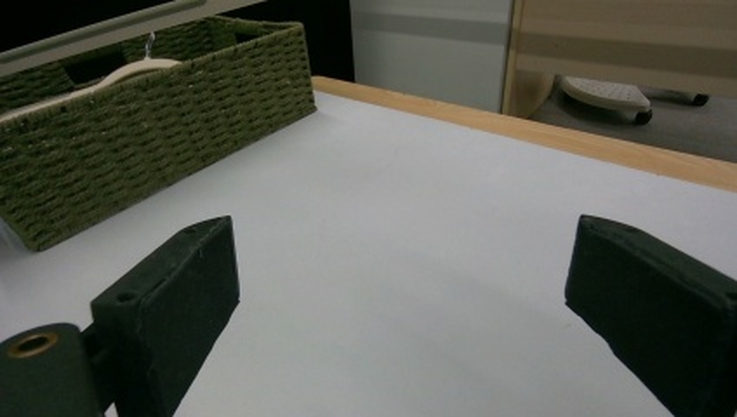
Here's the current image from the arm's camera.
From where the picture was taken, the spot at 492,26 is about 1.36 metres away.
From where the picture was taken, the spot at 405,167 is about 0.42 metres away.
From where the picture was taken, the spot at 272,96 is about 0.49 metres away.
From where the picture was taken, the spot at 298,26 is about 0.49 metres away.
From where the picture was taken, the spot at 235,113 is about 0.47 metres away.
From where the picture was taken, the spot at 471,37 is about 1.42 metres away.
